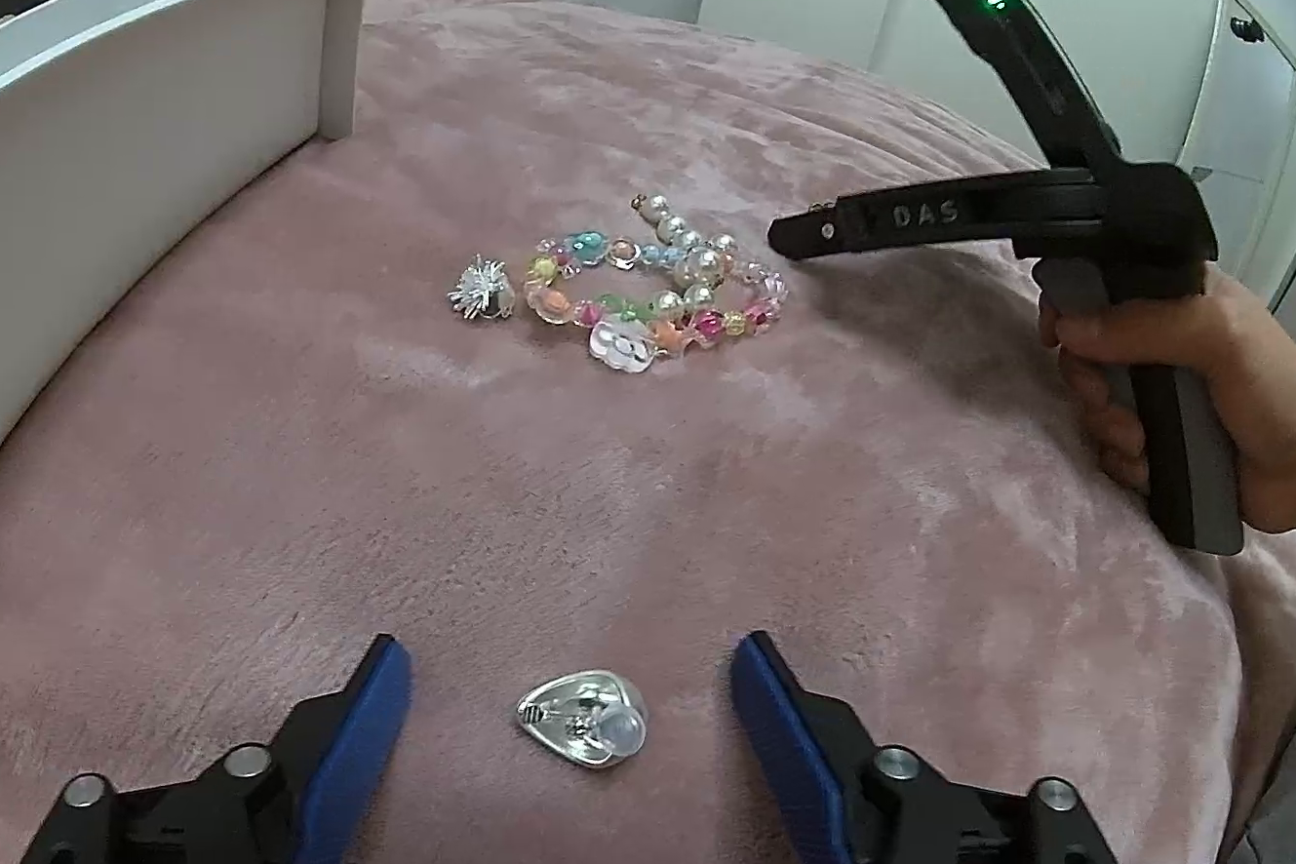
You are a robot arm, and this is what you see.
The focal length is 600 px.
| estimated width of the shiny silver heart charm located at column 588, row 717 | 0.024 m |
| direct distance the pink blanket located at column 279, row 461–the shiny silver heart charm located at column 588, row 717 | 0.090 m |
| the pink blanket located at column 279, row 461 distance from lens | 0.130 m |
